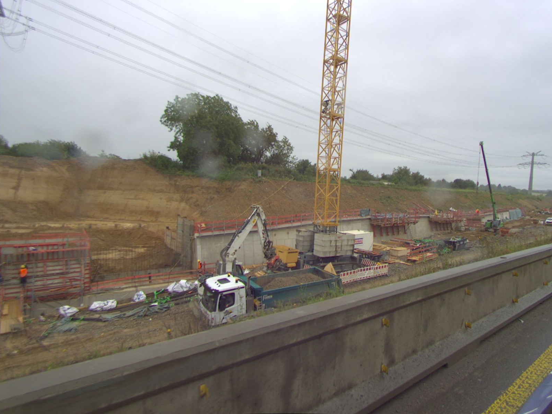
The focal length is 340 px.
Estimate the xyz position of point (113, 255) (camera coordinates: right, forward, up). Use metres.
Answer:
(-18.22, 39.06, -5.18)

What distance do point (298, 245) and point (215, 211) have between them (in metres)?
13.7

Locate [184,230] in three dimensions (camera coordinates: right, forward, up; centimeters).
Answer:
(-1040, 3949, -260)

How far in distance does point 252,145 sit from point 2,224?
40849 millimetres

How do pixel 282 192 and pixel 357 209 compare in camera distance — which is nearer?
pixel 282 192

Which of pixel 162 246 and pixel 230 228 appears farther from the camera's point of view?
pixel 162 246

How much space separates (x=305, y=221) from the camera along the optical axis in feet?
148

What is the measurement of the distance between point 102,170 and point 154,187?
9243mm

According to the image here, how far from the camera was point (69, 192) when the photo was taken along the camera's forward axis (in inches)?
2030

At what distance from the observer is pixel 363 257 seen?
35.1 metres

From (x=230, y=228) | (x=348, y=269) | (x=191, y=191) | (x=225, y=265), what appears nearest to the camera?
(x=225, y=265)

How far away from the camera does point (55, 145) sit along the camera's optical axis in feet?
233

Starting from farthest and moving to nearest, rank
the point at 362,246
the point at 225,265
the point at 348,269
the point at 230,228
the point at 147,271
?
the point at 362,246, the point at 230,228, the point at 147,271, the point at 348,269, the point at 225,265

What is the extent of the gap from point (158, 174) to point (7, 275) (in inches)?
1261

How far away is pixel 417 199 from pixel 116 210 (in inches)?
2398

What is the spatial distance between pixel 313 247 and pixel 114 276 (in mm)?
19295

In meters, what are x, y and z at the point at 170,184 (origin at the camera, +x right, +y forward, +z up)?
(-17.02, 56.06, 3.50)

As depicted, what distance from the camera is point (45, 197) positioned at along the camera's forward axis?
47.9 m

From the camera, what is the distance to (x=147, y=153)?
59.1 meters

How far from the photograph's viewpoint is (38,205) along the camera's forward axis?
46734 millimetres

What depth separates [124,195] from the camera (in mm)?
53732

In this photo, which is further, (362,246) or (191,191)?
(191,191)

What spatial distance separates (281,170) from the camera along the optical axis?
59543 millimetres
